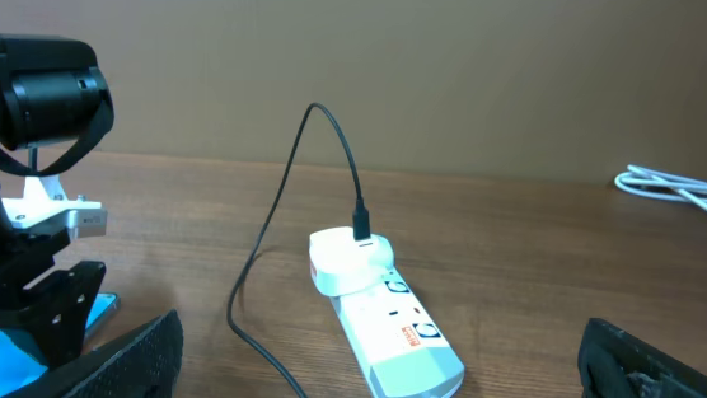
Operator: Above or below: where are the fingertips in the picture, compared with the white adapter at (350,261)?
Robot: below
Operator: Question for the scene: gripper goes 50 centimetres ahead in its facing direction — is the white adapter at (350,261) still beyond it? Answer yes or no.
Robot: no
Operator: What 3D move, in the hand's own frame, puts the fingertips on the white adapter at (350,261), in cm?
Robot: left: 2.7; down: 12.5; forward: 20.9
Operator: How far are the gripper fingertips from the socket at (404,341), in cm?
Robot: 22.2
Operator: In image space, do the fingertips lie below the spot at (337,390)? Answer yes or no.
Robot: no
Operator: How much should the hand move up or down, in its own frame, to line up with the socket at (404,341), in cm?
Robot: down: 15.8
